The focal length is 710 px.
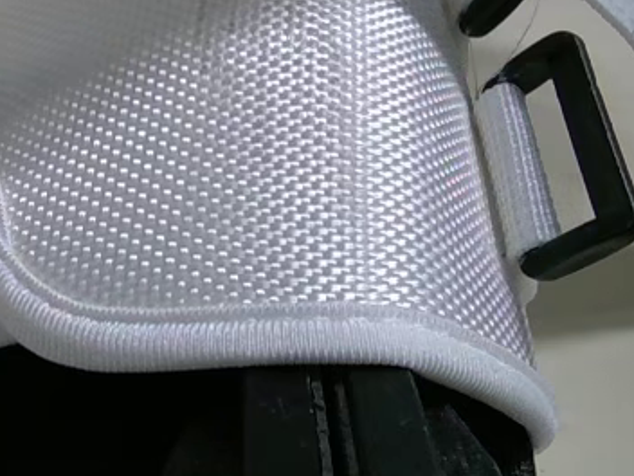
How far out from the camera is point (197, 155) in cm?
8.0

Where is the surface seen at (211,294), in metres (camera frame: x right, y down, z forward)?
(-0.011, 0.006, 0.071)

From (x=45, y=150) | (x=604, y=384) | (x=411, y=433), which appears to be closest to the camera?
(x=411, y=433)

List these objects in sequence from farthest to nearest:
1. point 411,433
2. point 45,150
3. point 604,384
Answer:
1. point 604,384
2. point 45,150
3. point 411,433

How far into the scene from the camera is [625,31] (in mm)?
108

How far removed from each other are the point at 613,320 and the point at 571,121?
50mm

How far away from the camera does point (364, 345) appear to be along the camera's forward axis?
69 mm

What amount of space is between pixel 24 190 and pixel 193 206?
23 millimetres

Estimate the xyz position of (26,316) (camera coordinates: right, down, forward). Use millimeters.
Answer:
(-31, 8, 74)

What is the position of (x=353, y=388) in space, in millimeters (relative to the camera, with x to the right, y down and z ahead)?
(3, 14, 67)

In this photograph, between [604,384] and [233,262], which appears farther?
[604,384]

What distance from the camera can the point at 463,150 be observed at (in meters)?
0.098

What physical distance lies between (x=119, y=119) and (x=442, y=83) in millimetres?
44

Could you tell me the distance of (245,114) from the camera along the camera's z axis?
8.2 cm

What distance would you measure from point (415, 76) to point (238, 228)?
35 mm

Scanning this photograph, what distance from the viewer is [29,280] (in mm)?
75

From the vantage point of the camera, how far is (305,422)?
6.4 centimetres

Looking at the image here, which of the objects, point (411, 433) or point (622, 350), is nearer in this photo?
point (411, 433)

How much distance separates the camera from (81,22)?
0.314 ft

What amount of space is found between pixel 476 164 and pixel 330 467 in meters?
0.055

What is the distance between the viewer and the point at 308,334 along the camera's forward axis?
0.224 ft

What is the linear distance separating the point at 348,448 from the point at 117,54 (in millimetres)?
58

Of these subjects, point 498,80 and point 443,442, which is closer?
point 443,442
